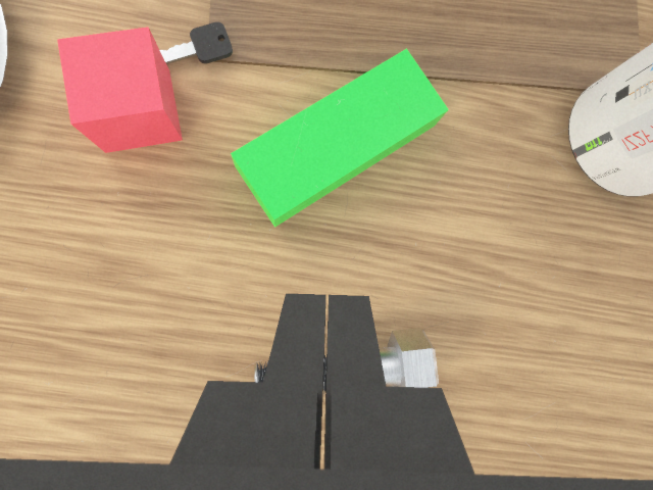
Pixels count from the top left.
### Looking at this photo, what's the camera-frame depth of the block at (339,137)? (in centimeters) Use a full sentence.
The block at (339,137) sits 23.5 cm from the camera.

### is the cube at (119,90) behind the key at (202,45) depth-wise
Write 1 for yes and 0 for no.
0

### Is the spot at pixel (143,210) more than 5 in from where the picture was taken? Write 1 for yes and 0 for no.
1

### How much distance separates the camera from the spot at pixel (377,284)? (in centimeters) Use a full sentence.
The spot at pixel (377,284) has a depth from the camera of 25.4 cm.

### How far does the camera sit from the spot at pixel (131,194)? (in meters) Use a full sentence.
The distance between the lens and the spot at pixel (131,194) is 0.247 m.

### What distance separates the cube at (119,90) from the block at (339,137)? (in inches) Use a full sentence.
Going straight from the cube at (119,90) to the block at (339,137) covers 4.2 in.

